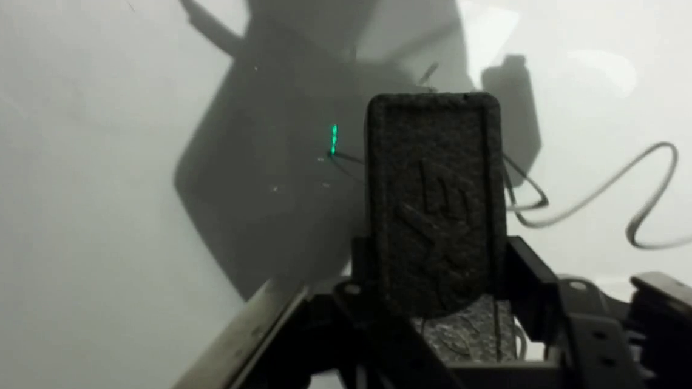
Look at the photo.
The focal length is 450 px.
**Could you tell me the width of the dark block (millimeters)?**
48 millimeters wide.

**Roughly how long would you say the dark block is (millimeters)?**
That's around 81 millimeters.

